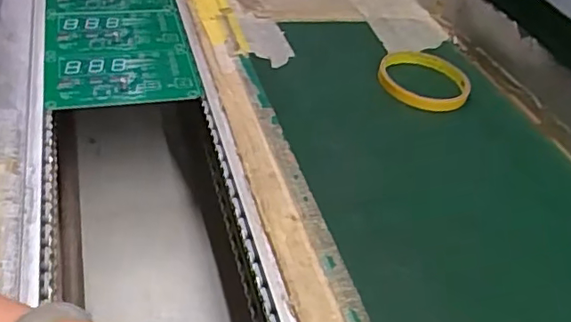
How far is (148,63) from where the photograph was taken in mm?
503

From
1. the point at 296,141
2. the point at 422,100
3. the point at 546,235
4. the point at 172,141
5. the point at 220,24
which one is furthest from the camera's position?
the point at 172,141

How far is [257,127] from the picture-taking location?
429mm

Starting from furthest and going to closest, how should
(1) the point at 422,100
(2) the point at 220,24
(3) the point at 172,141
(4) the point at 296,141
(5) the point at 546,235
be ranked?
(3) the point at 172,141
(2) the point at 220,24
(1) the point at 422,100
(4) the point at 296,141
(5) the point at 546,235

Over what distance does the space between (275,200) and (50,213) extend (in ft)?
0.48

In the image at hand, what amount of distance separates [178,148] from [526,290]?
14.52 inches

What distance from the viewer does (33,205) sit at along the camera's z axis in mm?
358

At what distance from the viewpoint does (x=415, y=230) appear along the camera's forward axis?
0.37 metres

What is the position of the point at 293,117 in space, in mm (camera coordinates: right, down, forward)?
(7, -34, 450)

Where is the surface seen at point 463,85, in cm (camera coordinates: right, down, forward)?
(16.3, -6.9, 51.5)

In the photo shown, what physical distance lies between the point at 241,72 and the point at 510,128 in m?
0.24

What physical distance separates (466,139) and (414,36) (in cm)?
17.6

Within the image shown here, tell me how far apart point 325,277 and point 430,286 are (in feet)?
0.21

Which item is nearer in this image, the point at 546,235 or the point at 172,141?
the point at 546,235

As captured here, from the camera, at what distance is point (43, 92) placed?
447mm

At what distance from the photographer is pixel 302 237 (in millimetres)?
351

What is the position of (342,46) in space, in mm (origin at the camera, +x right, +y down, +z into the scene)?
(56, -112, 550)

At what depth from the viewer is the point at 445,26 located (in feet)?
2.03

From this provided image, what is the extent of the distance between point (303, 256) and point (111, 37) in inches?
12.36

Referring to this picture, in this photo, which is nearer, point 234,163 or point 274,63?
point 234,163

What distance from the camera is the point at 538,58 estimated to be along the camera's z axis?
49.0 centimetres

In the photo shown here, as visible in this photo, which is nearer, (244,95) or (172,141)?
(244,95)

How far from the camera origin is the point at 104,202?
20.58 inches
